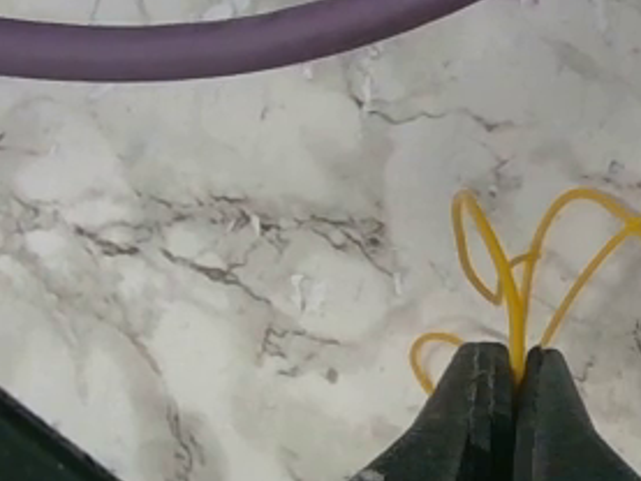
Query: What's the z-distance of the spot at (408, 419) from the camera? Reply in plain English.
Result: The photo places the spot at (408, 419) at a depth of 288 mm.
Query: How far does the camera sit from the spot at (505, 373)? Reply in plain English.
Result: Measured from the camera, the spot at (505, 373) is 129 mm away.
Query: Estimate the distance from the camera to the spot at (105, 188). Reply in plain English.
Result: The z-distance from the camera to the spot at (105, 188) is 364 mm.
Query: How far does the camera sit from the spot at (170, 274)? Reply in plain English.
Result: The spot at (170, 274) appears at a camera distance of 345 mm.
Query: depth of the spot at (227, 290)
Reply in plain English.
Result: The distance between the lens and the spot at (227, 290) is 330 mm.
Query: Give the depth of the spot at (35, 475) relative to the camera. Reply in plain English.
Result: From the lens, the spot at (35, 475) is about 377 mm away.
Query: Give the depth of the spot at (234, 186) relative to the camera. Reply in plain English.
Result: In this image, the depth of the spot at (234, 186) is roughly 330 mm.
